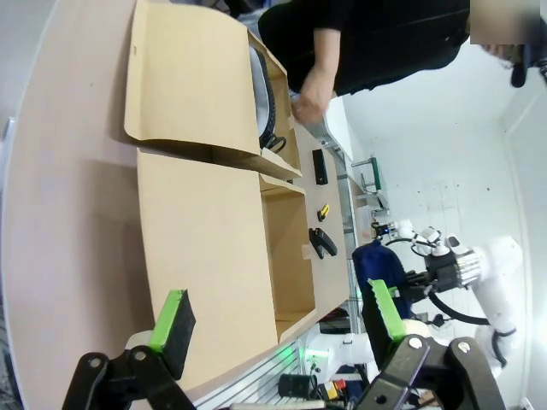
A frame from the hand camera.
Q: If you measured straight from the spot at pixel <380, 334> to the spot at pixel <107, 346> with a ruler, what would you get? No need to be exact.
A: 11 inches.
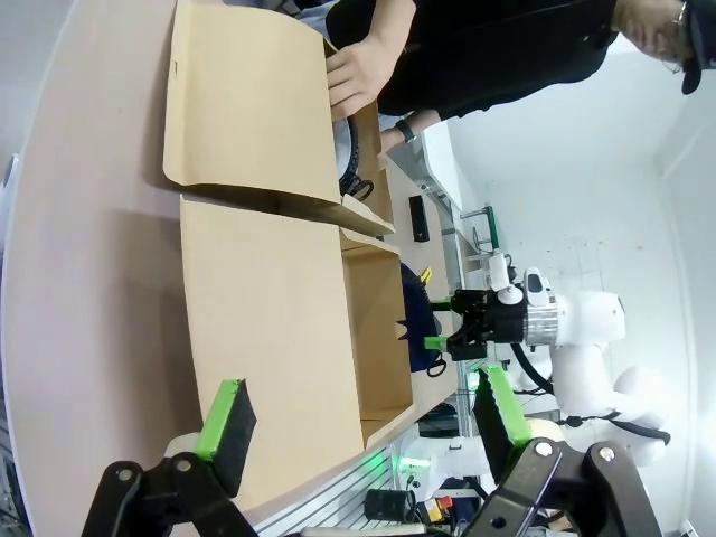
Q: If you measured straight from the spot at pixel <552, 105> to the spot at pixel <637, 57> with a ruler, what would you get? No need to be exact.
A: 32 inches.
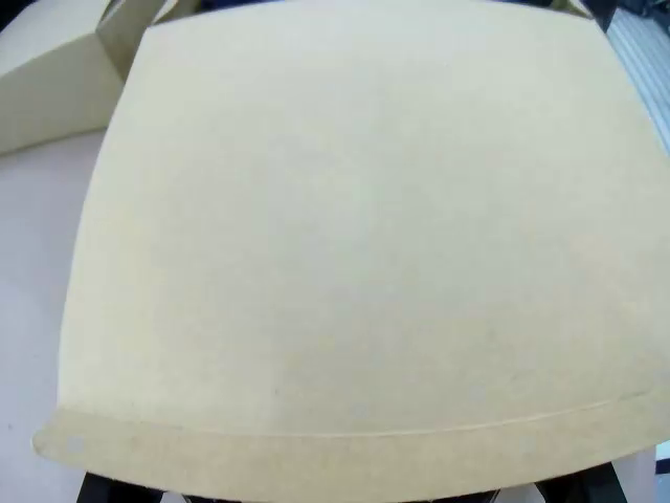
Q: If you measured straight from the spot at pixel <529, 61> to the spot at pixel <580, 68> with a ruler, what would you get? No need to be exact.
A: 1 inch.
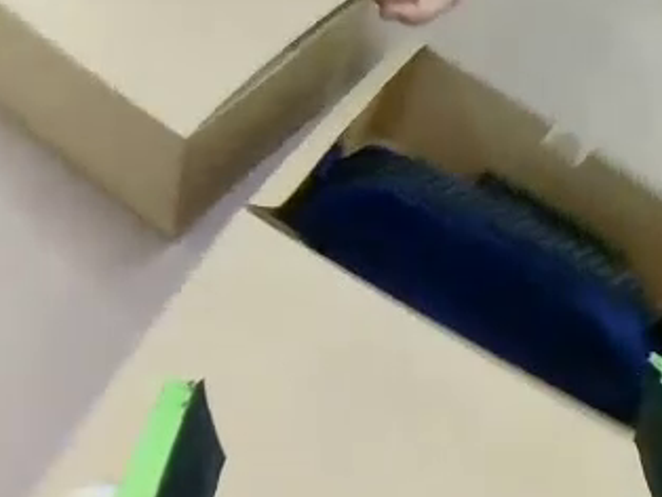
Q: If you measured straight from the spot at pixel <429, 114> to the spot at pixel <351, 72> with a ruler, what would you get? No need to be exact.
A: 3 inches.
